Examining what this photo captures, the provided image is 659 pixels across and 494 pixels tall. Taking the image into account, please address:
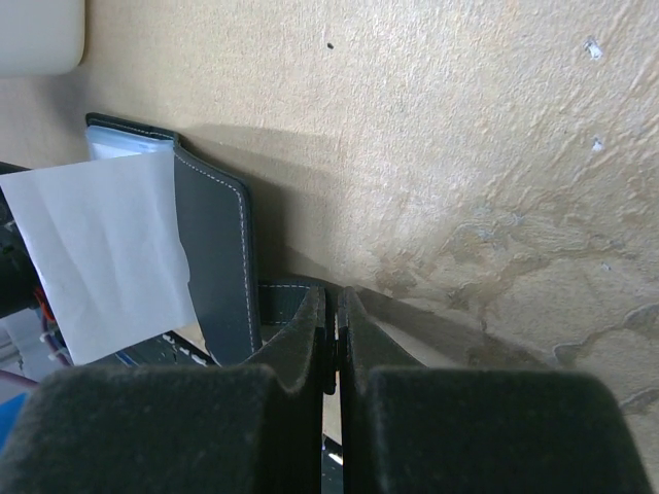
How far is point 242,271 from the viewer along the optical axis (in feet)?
0.474

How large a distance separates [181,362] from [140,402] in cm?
26.3

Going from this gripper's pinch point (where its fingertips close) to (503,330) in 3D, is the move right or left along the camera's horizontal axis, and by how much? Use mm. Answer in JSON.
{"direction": "right", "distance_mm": 51}

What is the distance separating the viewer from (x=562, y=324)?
10.9 centimetres

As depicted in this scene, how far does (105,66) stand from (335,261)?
6.19 inches

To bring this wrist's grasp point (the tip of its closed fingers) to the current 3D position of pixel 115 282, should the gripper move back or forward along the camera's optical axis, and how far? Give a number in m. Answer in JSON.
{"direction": "forward", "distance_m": 0.031}

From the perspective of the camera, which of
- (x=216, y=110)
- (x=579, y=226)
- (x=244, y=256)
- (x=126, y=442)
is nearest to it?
(x=126, y=442)

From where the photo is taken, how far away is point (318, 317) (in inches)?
4.37

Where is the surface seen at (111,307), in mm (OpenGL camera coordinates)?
(-103, -25, -183)

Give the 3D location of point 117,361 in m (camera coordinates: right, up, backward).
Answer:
(-0.187, -0.094, -0.343)

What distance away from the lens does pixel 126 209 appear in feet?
0.566

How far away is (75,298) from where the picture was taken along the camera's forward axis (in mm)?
173

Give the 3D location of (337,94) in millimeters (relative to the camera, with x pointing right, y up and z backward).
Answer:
(0, 49, -125)

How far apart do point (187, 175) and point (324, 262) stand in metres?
0.066

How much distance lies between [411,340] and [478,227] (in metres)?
0.051

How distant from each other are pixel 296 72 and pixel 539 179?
8.2 centimetres

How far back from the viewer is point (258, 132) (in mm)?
151

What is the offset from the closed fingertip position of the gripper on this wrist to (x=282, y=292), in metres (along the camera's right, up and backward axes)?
(-0.020, 0.000, -0.010)

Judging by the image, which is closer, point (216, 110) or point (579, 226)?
point (579, 226)

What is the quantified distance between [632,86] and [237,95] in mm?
122

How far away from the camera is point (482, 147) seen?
0.104 m

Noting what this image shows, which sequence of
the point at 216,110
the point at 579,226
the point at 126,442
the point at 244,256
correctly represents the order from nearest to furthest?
the point at 126,442, the point at 579,226, the point at 244,256, the point at 216,110

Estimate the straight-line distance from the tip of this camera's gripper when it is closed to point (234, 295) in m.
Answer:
0.039

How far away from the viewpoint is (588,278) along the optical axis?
100 mm

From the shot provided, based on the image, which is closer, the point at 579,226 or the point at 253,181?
the point at 579,226

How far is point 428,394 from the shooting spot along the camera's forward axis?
33mm

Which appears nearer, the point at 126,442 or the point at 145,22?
the point at 126,442
